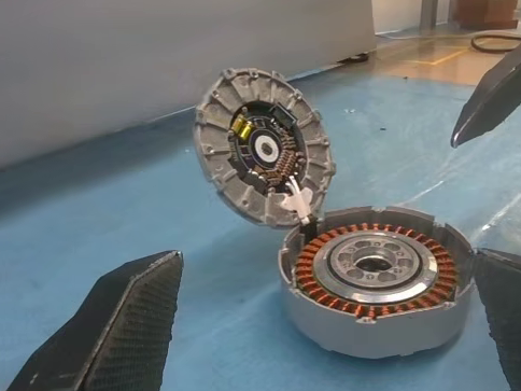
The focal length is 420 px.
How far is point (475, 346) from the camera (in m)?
0.199
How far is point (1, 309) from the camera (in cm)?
26.3
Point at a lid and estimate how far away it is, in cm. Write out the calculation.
Location: (261, 137)
Edges: (208, 92), (321, 205)
Apparent size = sqrt((321 - 208)^2 + (205 - 92)^2) = 160 px
Actual size ≈ 9.1 cm
Depth = focal length * actual size / apparent size = 420 * 9.1 / 160 = 23.9 cm
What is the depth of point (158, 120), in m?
0.604
